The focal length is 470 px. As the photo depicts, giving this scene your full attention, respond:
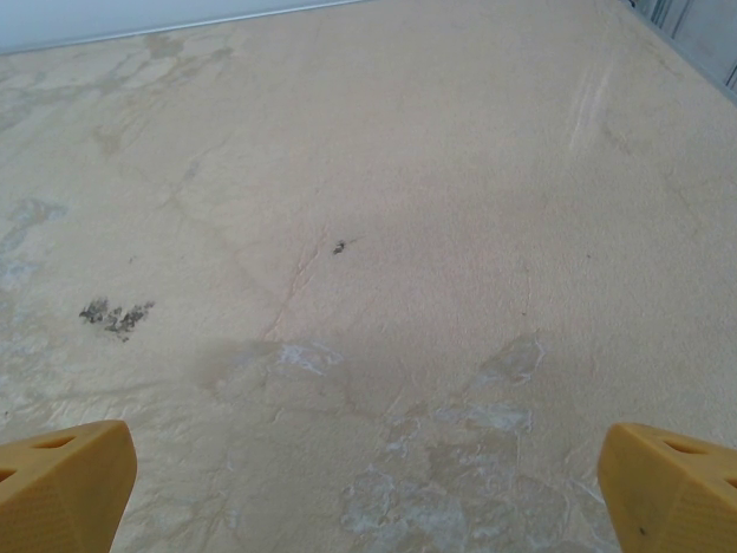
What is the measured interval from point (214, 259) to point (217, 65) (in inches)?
6.94

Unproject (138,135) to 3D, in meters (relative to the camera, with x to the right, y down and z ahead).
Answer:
(-0.137, -0.084, 0.273)

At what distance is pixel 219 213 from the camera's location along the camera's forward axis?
22.8cm

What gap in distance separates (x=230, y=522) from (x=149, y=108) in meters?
0.254

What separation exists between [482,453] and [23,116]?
1.114 ft

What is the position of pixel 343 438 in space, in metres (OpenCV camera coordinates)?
(-0.009, 0.055, 0.157)

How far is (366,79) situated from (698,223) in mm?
197

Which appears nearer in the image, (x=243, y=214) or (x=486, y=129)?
(x=243, y=214)

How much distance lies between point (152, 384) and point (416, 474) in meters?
0.102

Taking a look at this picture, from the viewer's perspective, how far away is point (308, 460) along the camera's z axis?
0.502 feet

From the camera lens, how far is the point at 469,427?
0.512 ft

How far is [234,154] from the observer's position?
0.256m

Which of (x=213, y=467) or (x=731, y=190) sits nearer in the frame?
(x=213, y=467)

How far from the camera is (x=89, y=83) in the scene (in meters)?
0.316

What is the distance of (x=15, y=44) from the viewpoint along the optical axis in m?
0.402

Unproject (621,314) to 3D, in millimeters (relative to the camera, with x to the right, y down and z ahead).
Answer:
(97, 15, 178)

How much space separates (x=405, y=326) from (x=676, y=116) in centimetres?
19.4

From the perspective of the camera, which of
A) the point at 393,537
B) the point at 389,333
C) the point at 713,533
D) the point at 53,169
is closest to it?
the point at 713,533

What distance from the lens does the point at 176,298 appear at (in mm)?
198

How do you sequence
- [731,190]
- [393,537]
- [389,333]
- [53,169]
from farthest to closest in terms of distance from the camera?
1. [53,169]
2. [731,190]
3. [389,333]
4. [393,537]

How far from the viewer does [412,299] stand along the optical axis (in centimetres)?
18.9

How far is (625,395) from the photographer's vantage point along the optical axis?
15.9 centimetres
